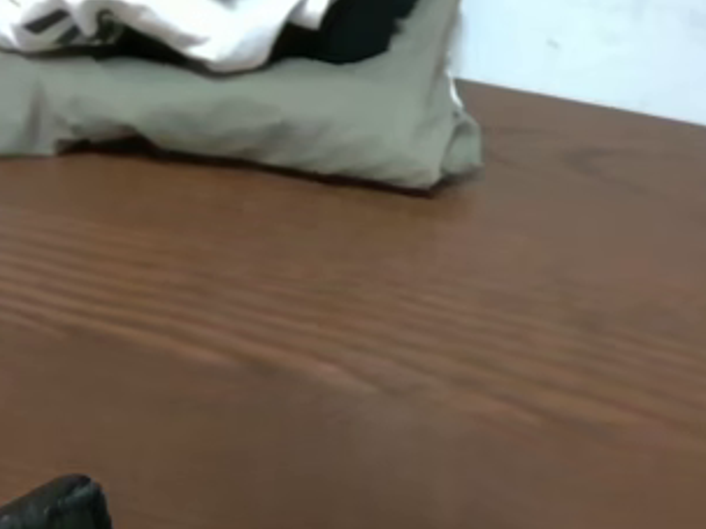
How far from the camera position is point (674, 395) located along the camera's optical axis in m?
0.339

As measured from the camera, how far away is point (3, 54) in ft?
1.503

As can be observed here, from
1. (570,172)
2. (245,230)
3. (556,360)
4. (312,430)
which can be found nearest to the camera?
(312,430)

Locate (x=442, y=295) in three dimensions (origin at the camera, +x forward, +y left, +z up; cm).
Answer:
(38.9, -4.7, -1.6)

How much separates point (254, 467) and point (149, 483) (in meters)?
0.037

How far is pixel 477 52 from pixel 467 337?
0.311 meters

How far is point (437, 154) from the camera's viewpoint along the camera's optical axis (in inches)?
17.28

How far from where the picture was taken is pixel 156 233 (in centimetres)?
41.7

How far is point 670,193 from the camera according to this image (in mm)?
487

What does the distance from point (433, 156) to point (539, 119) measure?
16.4 centimetres

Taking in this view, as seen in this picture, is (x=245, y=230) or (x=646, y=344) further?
(x=245, y=230)

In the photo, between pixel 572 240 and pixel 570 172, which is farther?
pixel 570 172

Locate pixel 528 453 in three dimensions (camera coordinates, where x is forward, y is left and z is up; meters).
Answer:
(0.310, -0.074, -0.079)

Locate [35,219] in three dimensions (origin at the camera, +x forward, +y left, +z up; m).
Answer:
(0.419, 0.162, 0.024)

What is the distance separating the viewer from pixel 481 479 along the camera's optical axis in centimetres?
29.9

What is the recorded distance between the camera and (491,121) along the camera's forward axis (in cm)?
55.2

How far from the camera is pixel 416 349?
1.171 ft

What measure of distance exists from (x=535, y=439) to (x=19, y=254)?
26.4cm

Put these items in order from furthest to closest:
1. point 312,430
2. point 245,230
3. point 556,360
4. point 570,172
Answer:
point 570,172
point 245,230
point 556,360
point 312,430

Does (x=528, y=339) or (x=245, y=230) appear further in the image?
(x=245, y=230)

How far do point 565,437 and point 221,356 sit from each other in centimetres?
15.5

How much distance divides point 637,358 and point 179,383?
0.700ft

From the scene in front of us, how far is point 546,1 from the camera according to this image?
557mm
